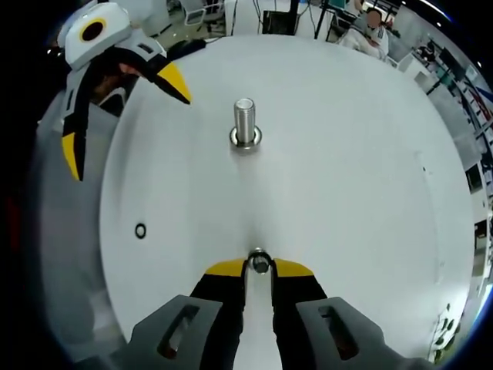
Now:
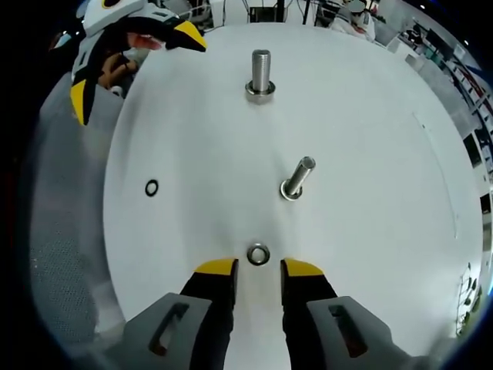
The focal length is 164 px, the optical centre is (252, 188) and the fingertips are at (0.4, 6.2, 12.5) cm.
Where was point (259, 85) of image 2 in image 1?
[244, 136]
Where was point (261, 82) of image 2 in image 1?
[245, 134]
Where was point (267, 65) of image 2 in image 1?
[252, 117]
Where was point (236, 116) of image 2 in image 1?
[219, 167]
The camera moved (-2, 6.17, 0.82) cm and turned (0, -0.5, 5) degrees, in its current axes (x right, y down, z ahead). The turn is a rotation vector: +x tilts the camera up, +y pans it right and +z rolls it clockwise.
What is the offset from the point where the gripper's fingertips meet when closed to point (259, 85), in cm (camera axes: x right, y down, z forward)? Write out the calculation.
Match in image 1: (244, 136)
Lens distortion: too large to triangulate
Estimated depth ≈ 15.5 cm
Right of the camera ≈ 0.8 cm
Down from the camera ≈ -11.4 cm
From the fingertips = (right, down, depth) - fingertips = (0.8, -11.4, 15.5) - (0.4, 6.2, 12.5) = (0.4, -17.6, 3.0) cm
If I closed now, would that point be between the fingertips? no
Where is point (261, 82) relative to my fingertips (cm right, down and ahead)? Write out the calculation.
Match in image 1: (245, 134)
Lens distortion: too large to triangulate
Estimated depth ≈ 15.0 cm
Right of the camera ≈ 1.0 cm
Down from the camera ≈ -11.5 cm
From the fingertips = (right, down, depth) - fingertips = (1.0, -11.5, 15.0) - (0.4, 6.2, 12.5) = (0.6, -17.7, 2.5) cm
If I closed now, would that point be between the fingertips? no
